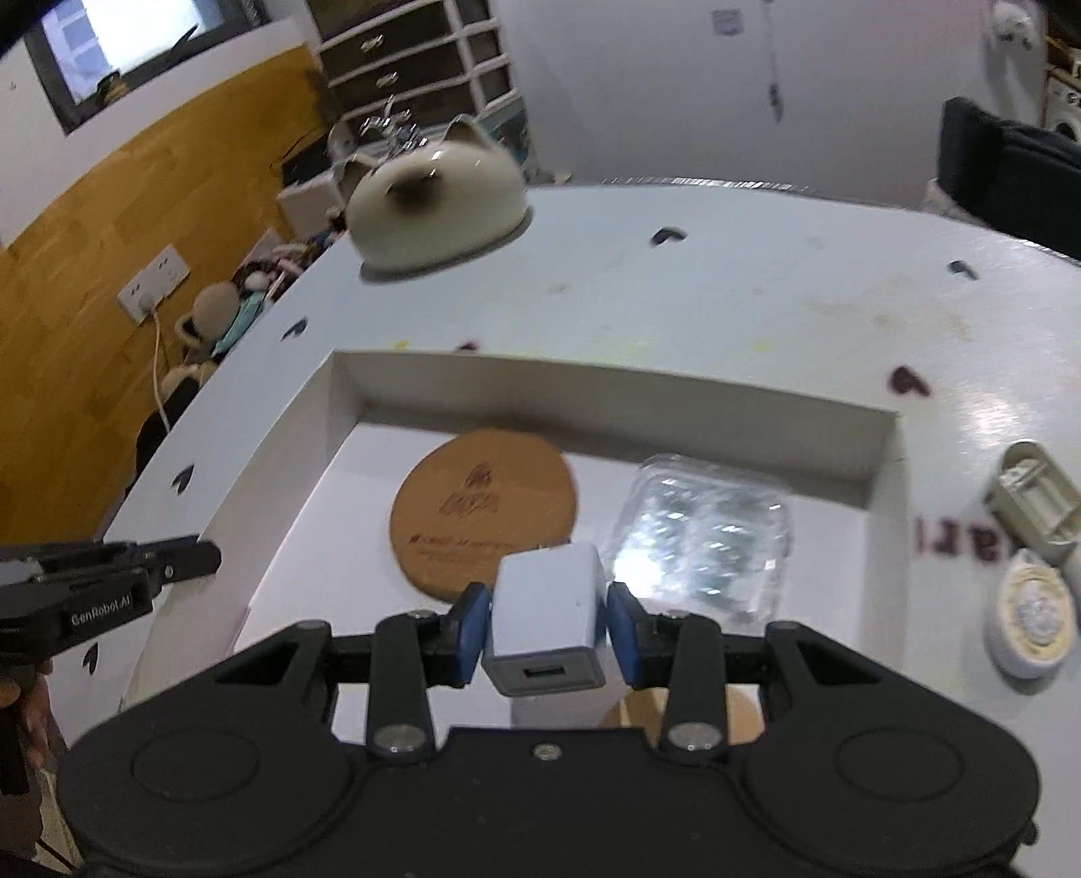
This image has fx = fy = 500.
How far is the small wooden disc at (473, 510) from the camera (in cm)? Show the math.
True size ≈ 9.6 cm
Endpoints: (397, 557), (562, 458)
Size in pixels = √((562 − 397)² + (557 − 458)²) = 192 px
Distance = focal length × true size / size in pixels = 500 × 9.6 / 192 = 25.0 cm
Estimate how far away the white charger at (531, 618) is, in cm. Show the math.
True size ≈ 2.9 cm
Endpoints: (491, 618), (604, 620)
Size in pixels = √((604 − 491)² + (620 − 618)²) = 113 px
Distance = focal length × true size / size in pixels = 500 × 2.9 / 113 = 12.8 cm
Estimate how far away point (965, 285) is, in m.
0.271
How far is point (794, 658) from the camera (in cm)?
7.4
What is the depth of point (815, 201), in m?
0.369
